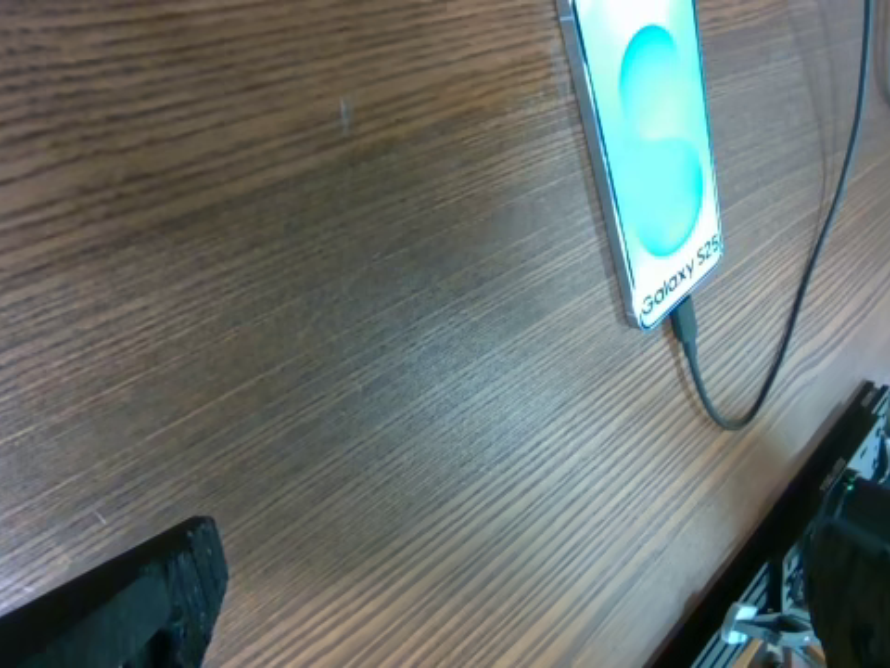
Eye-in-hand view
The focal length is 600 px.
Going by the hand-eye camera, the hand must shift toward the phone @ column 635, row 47 up.
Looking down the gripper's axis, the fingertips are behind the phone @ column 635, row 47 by eighteen centimetres.
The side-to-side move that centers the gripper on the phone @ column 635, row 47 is four centimetres to the right.
